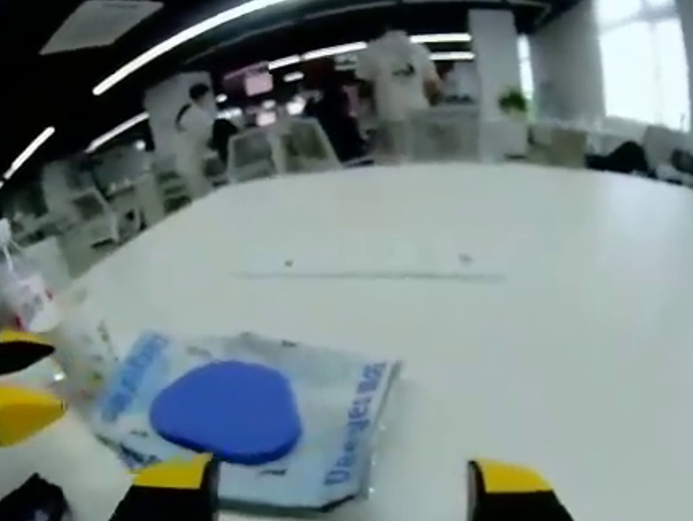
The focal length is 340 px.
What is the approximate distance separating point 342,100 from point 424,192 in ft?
6.658

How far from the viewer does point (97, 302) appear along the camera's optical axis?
0.413m

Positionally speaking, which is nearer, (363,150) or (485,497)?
(485,497)

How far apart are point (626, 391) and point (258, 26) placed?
5.556m

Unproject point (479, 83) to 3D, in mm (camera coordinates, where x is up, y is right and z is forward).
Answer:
(2804, 2024, 4502)

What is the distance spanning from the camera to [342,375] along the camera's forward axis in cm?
20.2

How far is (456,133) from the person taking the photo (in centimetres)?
190.1

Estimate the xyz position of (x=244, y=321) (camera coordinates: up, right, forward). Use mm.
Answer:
(-54, -93, 299)

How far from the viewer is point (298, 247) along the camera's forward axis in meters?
0.442

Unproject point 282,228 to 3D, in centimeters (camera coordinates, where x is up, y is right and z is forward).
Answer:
(5.2, -9.9, 52.8)

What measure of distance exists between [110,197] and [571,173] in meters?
4.393

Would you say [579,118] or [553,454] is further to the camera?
[579,118]

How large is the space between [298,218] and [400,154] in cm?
179.4

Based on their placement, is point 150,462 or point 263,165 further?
point 263,165

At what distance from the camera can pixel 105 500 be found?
132mm

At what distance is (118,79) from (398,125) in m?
4.204

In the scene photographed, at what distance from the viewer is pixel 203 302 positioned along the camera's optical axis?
347 millimetres

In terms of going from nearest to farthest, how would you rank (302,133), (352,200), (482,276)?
1. (482,276)
2. (352,200)
3. (302,133)

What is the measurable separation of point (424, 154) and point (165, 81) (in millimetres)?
4549

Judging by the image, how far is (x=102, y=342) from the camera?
0.752 ft

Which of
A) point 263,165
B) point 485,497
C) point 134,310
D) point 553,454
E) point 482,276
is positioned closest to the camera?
point 485,497

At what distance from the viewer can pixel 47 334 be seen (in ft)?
0.606

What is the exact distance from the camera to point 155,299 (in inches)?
14.84
